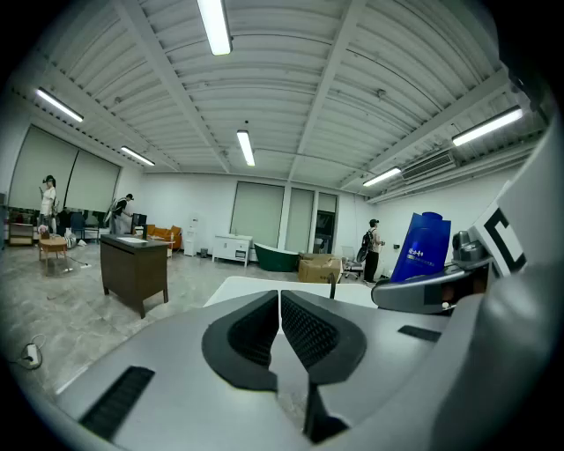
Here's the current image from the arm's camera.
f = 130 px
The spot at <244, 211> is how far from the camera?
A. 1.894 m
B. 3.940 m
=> B
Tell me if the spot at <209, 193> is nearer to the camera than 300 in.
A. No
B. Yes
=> B
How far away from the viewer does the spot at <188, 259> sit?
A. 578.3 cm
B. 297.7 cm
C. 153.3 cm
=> B
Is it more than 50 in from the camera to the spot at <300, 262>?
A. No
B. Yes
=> B
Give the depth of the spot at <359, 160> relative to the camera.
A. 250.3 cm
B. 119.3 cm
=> A
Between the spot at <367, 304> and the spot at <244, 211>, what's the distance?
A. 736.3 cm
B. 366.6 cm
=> B
